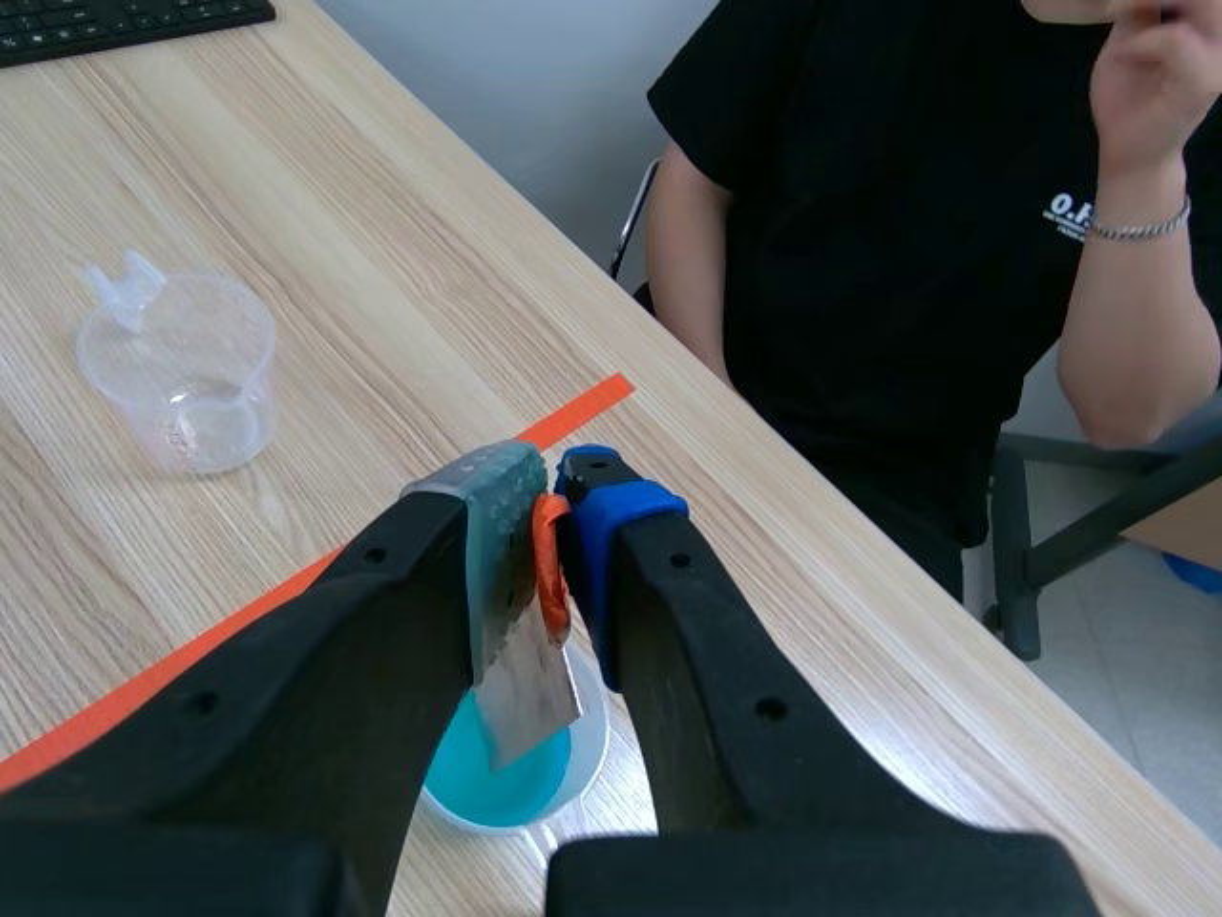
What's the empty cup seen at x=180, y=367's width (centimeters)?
9.4
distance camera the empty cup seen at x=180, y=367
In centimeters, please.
46.2
